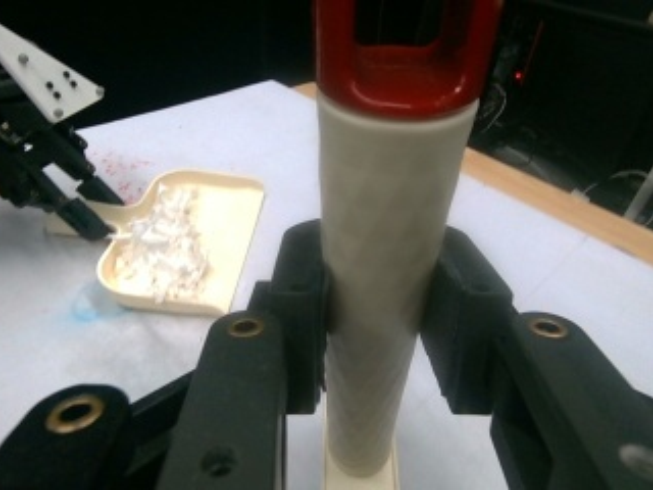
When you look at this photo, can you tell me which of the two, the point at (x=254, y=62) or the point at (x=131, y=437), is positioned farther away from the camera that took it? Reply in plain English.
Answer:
That's the point at (x=254, y=62).
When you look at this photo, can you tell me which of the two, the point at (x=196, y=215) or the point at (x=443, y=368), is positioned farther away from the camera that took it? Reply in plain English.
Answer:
That's the point at (x=196, y=215).
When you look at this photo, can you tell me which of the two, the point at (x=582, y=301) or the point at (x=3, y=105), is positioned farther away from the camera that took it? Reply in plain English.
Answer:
That's the point at (x=582, y=301).
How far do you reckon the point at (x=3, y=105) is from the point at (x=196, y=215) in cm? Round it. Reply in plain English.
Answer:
approx 17 cm
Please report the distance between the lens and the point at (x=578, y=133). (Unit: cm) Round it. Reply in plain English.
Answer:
Maybe 173 cm.
